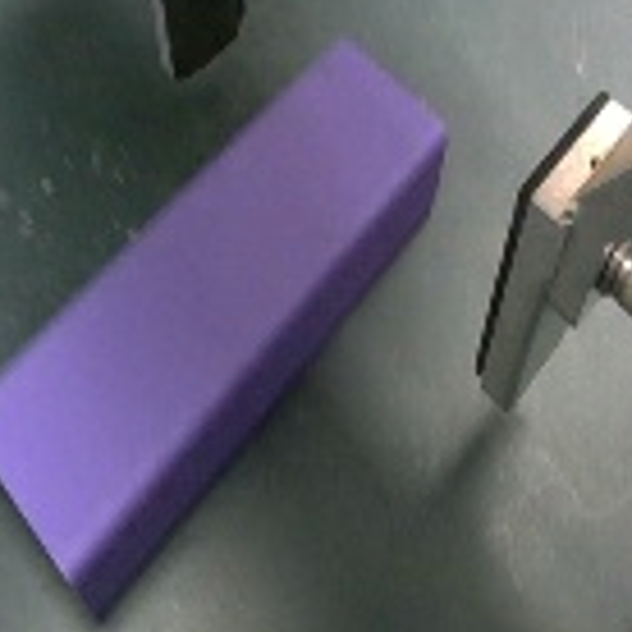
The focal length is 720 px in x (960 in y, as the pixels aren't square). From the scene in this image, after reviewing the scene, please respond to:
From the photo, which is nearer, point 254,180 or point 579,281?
point 579,281

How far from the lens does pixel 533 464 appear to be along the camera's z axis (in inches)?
5.65

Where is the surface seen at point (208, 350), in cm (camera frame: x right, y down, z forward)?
(-1.9, 0.5, 12.9)

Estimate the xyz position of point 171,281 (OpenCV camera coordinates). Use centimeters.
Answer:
(-2.7, -0.5, 13.5)

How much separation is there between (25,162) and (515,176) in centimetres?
11.9

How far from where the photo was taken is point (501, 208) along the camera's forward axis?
0.170 meters

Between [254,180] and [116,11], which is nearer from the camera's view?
[254,180]

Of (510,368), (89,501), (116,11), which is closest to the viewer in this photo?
(89,501)

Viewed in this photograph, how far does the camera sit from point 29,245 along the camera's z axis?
0.531 ft

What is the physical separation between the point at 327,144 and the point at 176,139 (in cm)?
4.6

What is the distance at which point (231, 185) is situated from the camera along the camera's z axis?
14.5 cm

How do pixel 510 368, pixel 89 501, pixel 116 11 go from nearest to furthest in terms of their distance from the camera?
pixel 89 501
pixel 510 368
pixel 116 11

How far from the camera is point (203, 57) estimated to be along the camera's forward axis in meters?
0.180

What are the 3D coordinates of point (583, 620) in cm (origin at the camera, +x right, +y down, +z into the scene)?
(4.9, 4.2, 13.2)

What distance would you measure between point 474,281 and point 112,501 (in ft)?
0.285

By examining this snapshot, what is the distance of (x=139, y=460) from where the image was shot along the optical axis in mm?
120

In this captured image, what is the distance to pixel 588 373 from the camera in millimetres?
152

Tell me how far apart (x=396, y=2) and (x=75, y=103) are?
8.9 cm

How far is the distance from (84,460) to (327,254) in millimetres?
53

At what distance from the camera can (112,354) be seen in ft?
0.420

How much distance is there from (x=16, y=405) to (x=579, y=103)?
0.476 feet

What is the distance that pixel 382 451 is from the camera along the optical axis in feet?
0.472

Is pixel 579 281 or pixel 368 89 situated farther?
pixel 368 89
